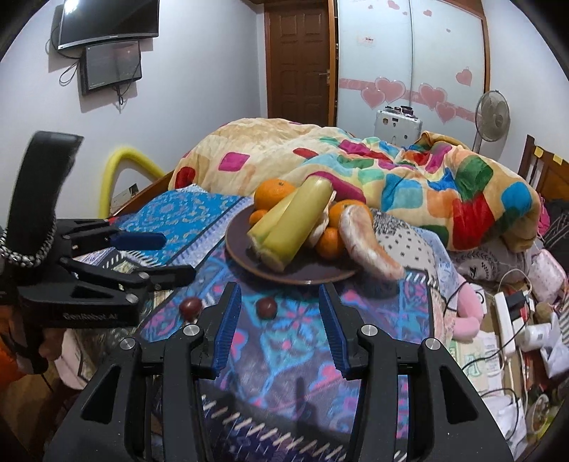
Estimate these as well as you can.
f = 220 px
**Question:** Report the depth value at the banana at (x=277, y=251). [centimetres] Leave out the unit.
**Answer:** 21.6

**Question:** Before I do anything, I need to know how wide the banana at (x=277, y=251) is. [centimetres] Leave out the unit.
**Answer:** 3.6

**Question:** From where the camera stands, is the dark brown plate at (x=307, y=270) or the patterned cloth at (x=451, y=191) closer?
**Answer:** dark brown plate

**Question:** how long is the banana at (x=277, y=251) actually, not in the image
[centimetres] Leave out the unit.
**Answer:** 11.5

